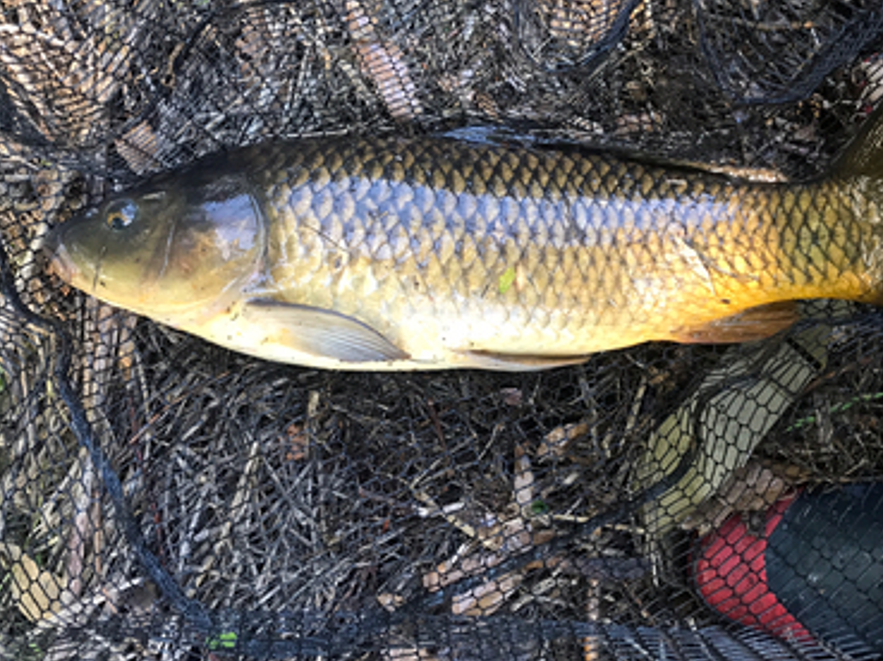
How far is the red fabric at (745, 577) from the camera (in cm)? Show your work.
Edges: (794, 494), (795, 640)
Actual size ≈ 7.4 cm
Apparent size = √((795 - 794)² + (640 - 494)²) = 146 px
Focal length ≈ 900 px
Depth = focal length × actual size / apparent size = 900 × 7.4 / 146 = 45.6 cm
